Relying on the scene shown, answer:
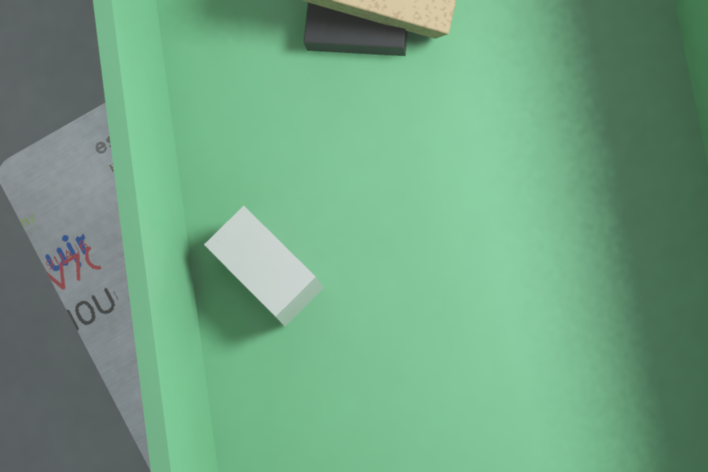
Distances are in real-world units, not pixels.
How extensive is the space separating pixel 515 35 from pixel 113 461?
42.1 cm

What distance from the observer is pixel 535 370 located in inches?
48.78

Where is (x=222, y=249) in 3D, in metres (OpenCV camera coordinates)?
(-0.092, 0.009, 1.237)

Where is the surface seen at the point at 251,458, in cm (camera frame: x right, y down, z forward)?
(-7.2, 15.6, 124.8)

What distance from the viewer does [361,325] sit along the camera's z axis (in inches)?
49.58

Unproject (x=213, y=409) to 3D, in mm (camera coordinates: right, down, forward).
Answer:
(-99, 123, 1258)

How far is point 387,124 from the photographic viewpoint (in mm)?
1289

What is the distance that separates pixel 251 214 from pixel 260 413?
0.463 feet

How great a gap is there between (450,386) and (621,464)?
129 mm

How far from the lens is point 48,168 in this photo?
131.1 cm

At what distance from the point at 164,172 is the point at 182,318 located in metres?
0.10

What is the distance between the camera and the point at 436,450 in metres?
1.24

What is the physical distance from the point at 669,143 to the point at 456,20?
0.587 feet

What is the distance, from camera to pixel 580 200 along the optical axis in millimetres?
1261

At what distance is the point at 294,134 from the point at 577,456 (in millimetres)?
308

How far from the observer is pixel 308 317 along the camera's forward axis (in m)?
1.26

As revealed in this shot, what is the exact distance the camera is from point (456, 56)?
1294mm

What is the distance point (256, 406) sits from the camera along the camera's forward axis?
1.25m
